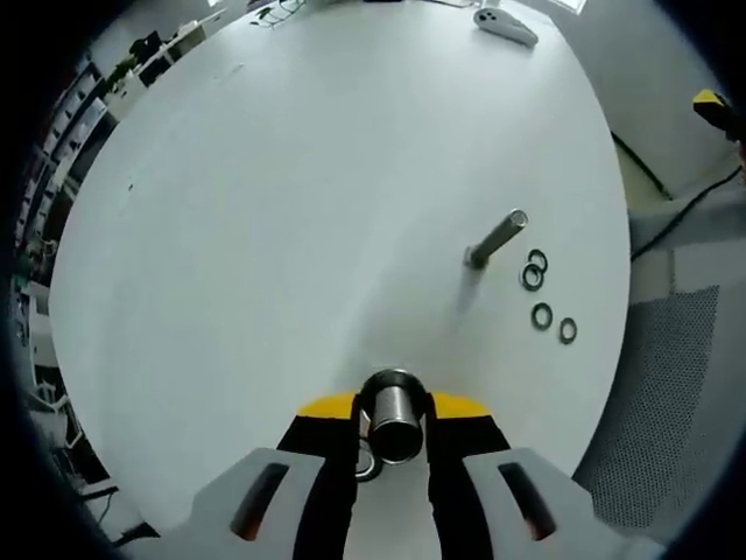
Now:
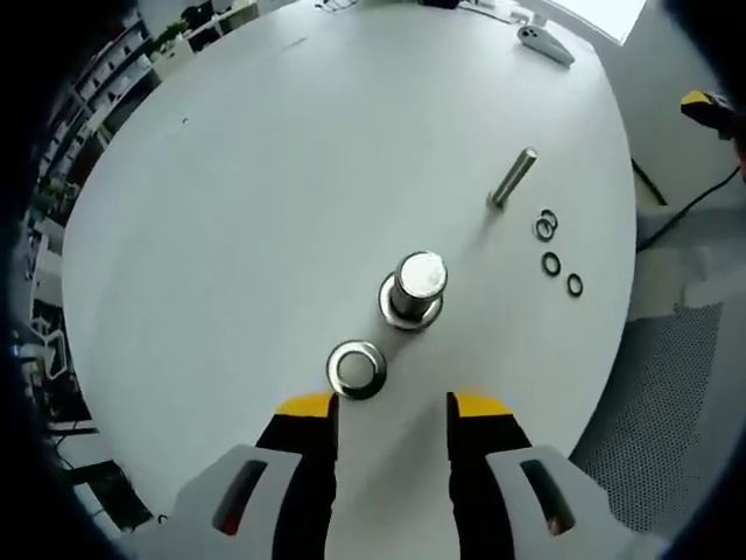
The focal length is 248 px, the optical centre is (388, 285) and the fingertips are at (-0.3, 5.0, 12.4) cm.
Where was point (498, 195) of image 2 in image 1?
[478, 253]
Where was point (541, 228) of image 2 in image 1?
[529, 275]
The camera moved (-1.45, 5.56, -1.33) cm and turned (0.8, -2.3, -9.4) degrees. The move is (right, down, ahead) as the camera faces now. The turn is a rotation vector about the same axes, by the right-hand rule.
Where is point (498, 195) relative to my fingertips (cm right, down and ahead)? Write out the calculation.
Match in image 1: (478, 253)
Lens distortion: too large to triangulate
Estimated depth: about 15.4 cm
Right of the camera: about 7.7 cm
Down from the camera: about -6.3 cm
Offset = (right, down, depth) - fingertips = (7.7, -6.3, 15.4) - (-0.3, 5.0, 12.4) = (8.0, -11.3, 3.0) cm
Between the fingers? no
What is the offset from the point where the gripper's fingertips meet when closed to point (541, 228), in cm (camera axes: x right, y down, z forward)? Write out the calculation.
Match in image 1: (529, 275)
Lens distortion: too large to triangulate
Estimated depth: about 16.3 cm
Right of the camera: about 11.9 cm
Down from the camera: about -4.4 cm
Offset = (right, down, depth) - fingertips = (11.9, -4.4, 16.3) - (-0.3, 5.0, 12.4) = (12.2, -9.4, 3.9) cm
Between the fingers? no
